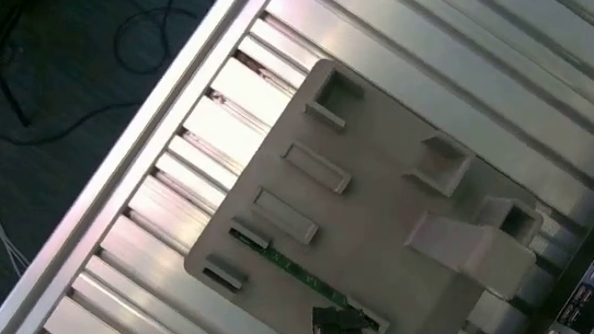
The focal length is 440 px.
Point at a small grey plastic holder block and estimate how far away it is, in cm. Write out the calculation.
Pixel: (444, 162)
Endpoints: (427, 186), (454, 140)
Size in the image = √((454 - 427)² + (186 - 140)²) = 53 px
True size ≈ 3.9 cm
Distance from the camera = focal length × true size / size in the image = 440 × 3.9 / 53 = 32.4 cm
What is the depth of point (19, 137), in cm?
116.9
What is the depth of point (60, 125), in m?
1.171
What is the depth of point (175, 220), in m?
0.357
